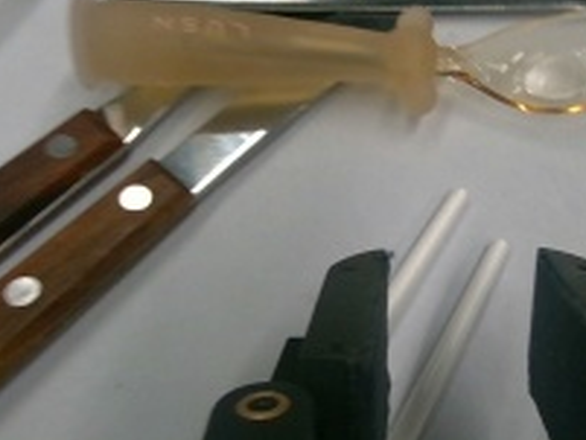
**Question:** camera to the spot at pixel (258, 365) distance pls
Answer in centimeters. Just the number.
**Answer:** 12.9

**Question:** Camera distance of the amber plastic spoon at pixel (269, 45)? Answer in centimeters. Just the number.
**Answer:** 14.5

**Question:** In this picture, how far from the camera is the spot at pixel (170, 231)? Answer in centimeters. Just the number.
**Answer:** 14.3

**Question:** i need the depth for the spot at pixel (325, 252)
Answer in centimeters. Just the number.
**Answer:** 14.0

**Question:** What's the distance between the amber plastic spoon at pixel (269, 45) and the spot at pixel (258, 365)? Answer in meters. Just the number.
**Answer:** 0.070

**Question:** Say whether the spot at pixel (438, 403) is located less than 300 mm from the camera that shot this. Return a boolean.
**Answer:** true

